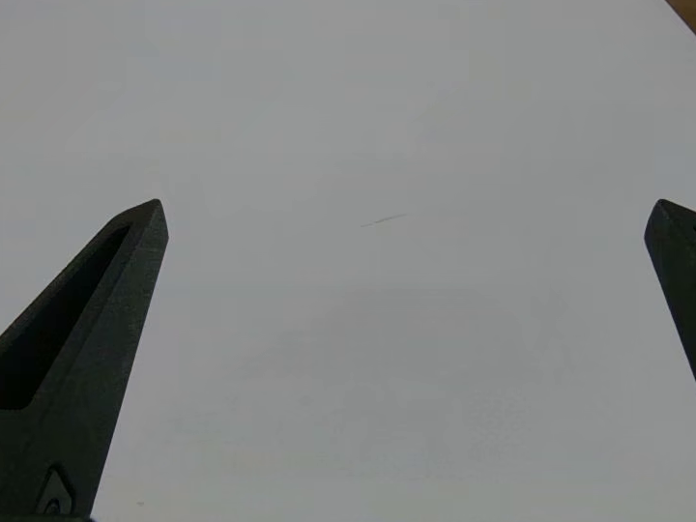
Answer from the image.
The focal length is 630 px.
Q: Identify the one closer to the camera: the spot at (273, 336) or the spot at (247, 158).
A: The closer one is the spot at (273, 336).
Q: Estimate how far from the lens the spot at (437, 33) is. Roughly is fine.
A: 46 centimetres.
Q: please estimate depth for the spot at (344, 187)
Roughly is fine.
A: It's 36 centimetres away.
